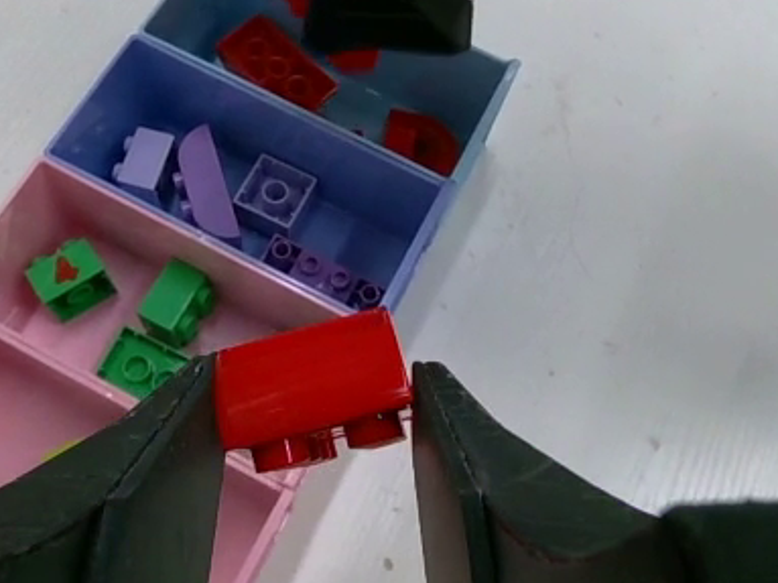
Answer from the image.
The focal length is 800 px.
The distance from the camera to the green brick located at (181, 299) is 36.5 centimeters.
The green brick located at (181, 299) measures 2.8 centimeters across.
